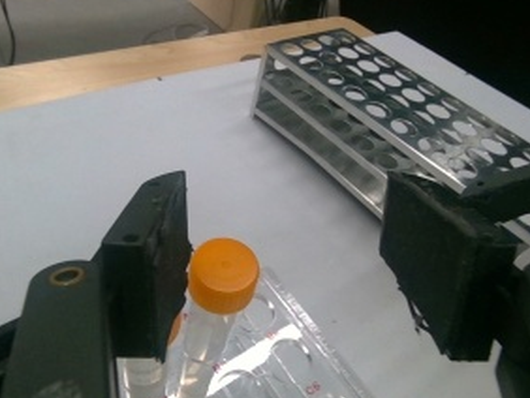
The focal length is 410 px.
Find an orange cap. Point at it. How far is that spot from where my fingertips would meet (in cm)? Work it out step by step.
Where the fingertips would meet: at (280, 204), depth ~ 11.2 cm
Orange cap: at (222, 267), depth ~ 11.9 cm
Forward = object depth - fingertip depth = 11.9 - 11.2 = 0.7 cm
Right of the fingertips ~ -1.6 cm
Down from the fingertips ~ 1.9 cm
Distance = sqrt(forward**2 + right**2 + down**2) = sqrt(0.7**2 + (-1.6)**2 + 1.9**2) = 2.6 cm
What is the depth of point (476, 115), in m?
0.311
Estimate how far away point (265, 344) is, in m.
0.159
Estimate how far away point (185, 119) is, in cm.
36.8
